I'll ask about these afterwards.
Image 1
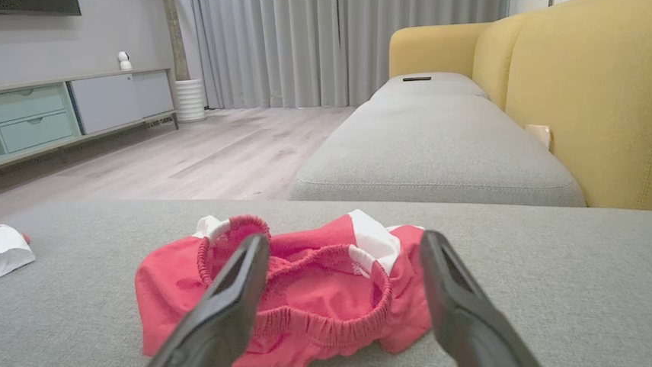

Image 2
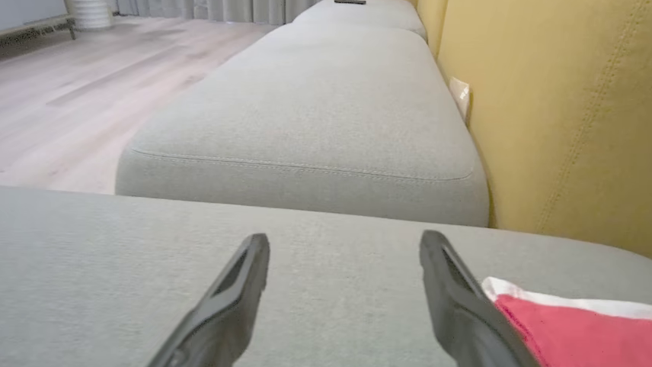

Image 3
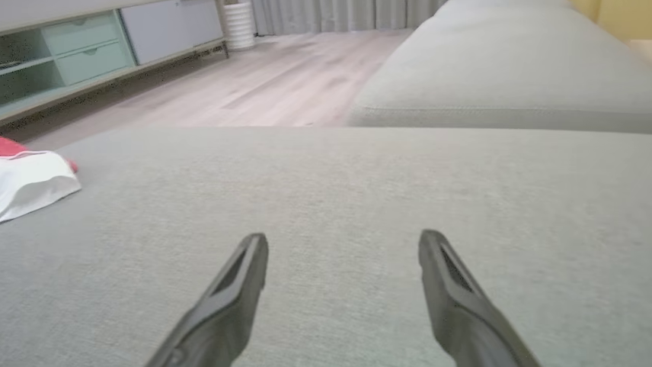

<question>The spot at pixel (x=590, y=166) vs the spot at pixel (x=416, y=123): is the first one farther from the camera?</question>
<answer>no</answer>
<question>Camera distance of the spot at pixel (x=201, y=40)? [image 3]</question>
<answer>about 2912mm</answer>
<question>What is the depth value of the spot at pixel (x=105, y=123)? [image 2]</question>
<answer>about 1494mm</answer>
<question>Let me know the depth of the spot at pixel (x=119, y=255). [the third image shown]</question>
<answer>about 278mm</answer>
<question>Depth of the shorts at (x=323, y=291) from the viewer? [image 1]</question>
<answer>about 239mm</answer>
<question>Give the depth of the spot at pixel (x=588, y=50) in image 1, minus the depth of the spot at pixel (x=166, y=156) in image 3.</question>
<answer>309mm</answer>
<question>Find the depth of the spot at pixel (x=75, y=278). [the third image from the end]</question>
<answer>about 362mm</answer>
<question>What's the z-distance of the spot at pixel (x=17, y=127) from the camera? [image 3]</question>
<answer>about 2105mm</answer>
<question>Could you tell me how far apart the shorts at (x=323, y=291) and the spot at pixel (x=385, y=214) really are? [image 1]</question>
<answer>about 234mm</answer>
